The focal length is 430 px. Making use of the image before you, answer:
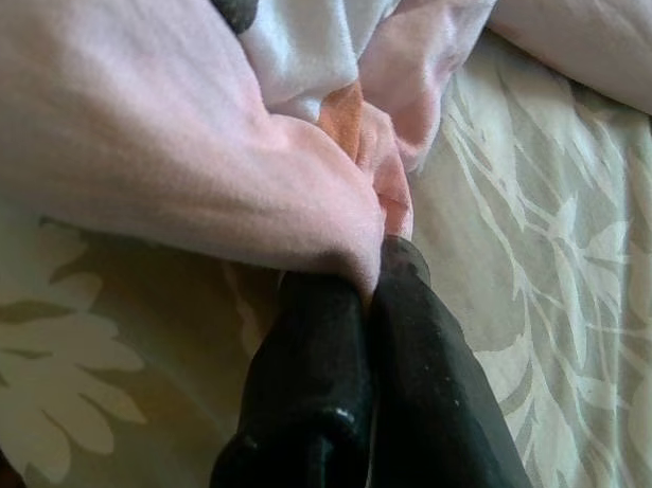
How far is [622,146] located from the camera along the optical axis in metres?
0.198

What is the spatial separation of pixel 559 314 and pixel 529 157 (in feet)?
0.196

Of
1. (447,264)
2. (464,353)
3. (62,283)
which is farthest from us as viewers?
(447,264)

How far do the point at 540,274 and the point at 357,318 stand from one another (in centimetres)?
11.7

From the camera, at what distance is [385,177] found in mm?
112

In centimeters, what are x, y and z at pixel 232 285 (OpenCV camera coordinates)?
(-2.0, 0.9, 9.1)

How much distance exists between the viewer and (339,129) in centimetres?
9.3

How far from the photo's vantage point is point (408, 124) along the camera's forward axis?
0.378 feet

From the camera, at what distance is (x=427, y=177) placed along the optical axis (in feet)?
0.427

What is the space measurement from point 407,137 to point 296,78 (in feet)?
0.158

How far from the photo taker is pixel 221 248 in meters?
0.062

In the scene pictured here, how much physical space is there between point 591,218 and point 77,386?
188 mm

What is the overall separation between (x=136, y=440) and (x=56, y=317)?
33 millimetres

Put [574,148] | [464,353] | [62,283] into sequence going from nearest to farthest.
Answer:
[464,353]
[62,283]
[574,148]

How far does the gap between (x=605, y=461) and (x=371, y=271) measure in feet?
0.486

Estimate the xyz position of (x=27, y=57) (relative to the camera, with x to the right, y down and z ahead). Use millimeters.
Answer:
(-44, -28, 61)

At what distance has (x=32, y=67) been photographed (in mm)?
62

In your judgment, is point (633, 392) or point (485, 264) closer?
point (485, 264)

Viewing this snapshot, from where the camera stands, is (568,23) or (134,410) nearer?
(134,410)

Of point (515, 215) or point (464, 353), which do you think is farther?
point (515, 215)

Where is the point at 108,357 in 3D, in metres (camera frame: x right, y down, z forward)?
(-0.048, 0.025, 0.093)

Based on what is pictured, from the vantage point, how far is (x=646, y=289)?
0.187m

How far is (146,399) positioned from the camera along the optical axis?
93 millimetres
